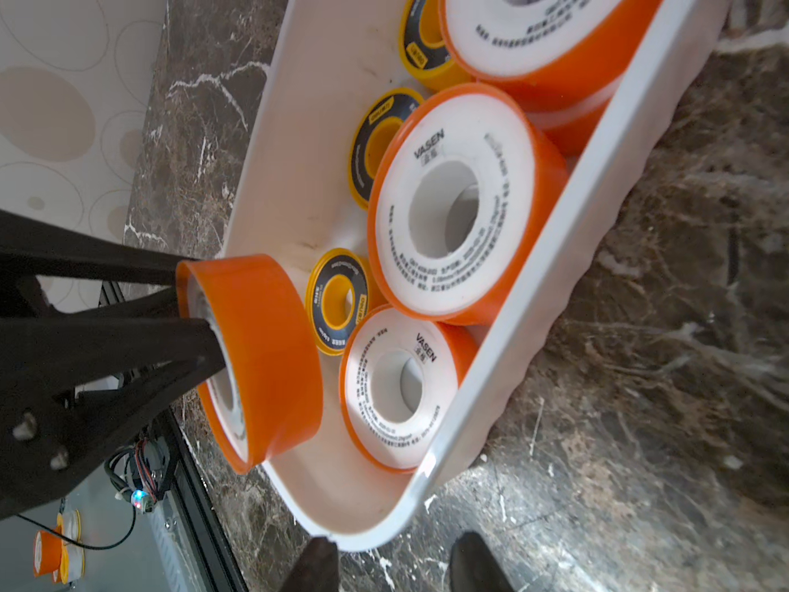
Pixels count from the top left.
From the camera's view, does the sealing tape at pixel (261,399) sit to the right or to the left of the orange-rimmed spool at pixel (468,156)?
[1] right
[2] left
[2] left
Does 10 cm of forward motion undershoot the orange-rimmed spool, in terms of where the gripper's fingertips end up?
[1] No
[2] Yes
[1] No
As seen in this image, should the gripper go up or down to move toward the orange-rimmed spool?
[1] down
[2] up
[2] up
Image-space vertical direction of the orange-rimmed spool relative to the sealing tape: up or down?
[1] up
[2] down
[1] up
